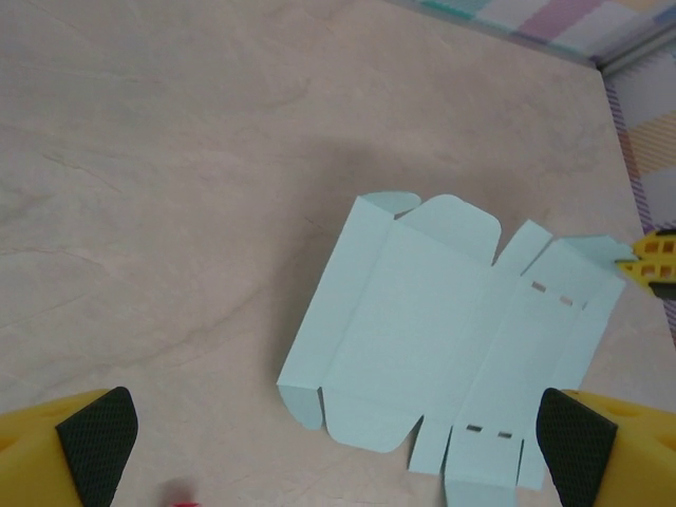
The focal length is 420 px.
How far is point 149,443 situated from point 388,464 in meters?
0.191

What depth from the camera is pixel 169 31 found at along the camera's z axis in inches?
13.09

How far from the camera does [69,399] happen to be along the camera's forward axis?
8.2 cm

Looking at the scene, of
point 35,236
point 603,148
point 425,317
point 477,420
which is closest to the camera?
point 35,236

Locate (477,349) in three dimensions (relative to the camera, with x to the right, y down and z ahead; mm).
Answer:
(132, 85, 374)

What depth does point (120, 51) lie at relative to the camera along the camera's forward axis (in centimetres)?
31.0

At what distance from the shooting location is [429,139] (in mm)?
453

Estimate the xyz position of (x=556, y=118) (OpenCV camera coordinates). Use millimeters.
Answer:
(323, -196, 593)

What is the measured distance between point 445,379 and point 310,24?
36.1 cm

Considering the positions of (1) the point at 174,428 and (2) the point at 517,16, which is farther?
(2) the point at 517,16

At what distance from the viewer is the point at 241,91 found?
1.158ft

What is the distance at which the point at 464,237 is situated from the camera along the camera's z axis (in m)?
0.337

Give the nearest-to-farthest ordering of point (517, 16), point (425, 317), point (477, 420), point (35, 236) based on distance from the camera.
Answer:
point (35, 236) → point (425, 317) → point (477, 420) → point (517, 16)

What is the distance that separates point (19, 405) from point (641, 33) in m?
0.923

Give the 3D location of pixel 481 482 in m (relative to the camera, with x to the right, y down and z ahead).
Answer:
(0.141, 0.214, 0.387)

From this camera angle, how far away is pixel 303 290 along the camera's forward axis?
1.124 feet

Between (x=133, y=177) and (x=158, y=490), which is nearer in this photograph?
(x=158, y=490)

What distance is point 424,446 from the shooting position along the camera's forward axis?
1.183ft

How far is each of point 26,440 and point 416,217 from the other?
0.283m

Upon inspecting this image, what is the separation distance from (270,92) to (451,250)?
209 millimetres

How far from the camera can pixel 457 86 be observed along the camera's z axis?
1.631 feet

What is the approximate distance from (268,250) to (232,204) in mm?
46

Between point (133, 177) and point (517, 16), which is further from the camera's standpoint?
point (517, 16)
